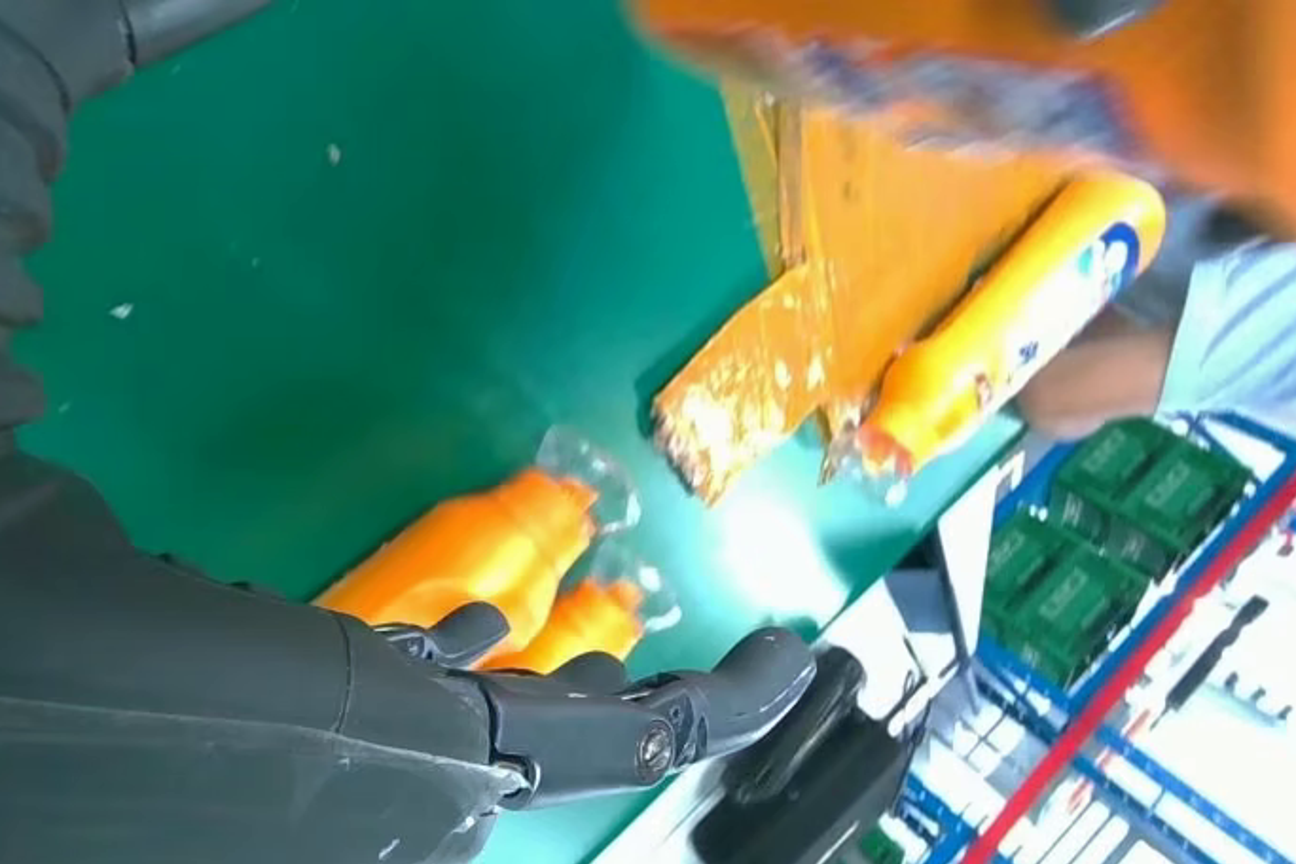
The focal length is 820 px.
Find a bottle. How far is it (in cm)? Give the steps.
Location: (489, 548)
Edges: (443, 502), (540, 628)
Apparent span = sqrt((540 - 443)^2 + (628 - 502)^2) = 159 px
True span ≈ 7.5 cm
Distance = focal length * true span / apparent span = 820 * 7.5 / 159 = 38.7 cm
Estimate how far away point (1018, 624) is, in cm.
274.3
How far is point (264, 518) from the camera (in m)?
0.348
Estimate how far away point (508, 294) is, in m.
0.369
